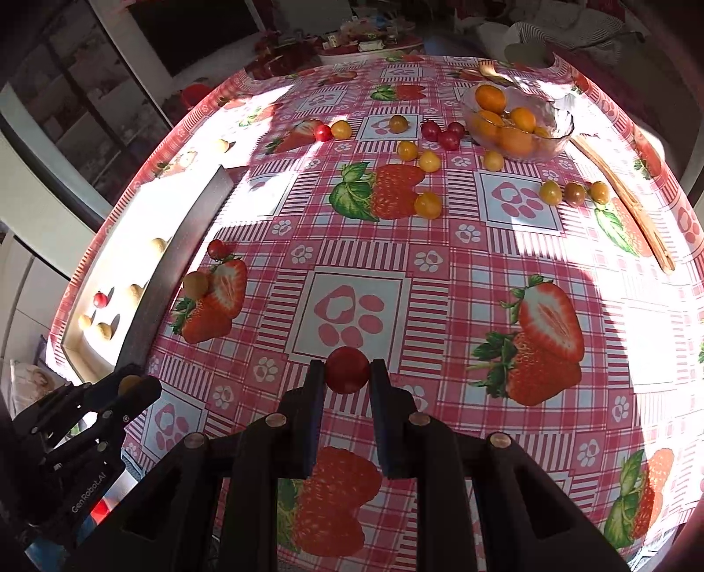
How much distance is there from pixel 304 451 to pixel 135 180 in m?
0.51

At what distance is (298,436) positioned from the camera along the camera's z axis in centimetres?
6.8

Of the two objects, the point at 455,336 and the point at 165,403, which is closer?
the point at 455,336

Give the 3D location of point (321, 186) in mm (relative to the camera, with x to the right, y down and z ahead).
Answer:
(-23, -110, 245)

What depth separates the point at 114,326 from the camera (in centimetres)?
23.8

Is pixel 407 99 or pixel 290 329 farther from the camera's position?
pixel 407 99

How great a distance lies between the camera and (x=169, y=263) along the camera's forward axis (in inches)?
8.81

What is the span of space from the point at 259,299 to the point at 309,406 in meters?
0.14

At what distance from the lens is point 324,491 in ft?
0.43

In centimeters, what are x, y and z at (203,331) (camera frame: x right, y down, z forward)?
(-11.8, 2.6, 20.4)

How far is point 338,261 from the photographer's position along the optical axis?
200 millimetres

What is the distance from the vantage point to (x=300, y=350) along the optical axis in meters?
0.18

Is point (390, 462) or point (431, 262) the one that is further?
point (431, 262)

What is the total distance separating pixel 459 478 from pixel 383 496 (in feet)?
0.34

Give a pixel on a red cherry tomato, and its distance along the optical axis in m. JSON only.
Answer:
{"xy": [346, 370], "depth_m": 0.112}

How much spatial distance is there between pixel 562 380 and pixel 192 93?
8.388ft

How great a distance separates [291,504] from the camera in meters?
0.13

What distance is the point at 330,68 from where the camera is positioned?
455mm
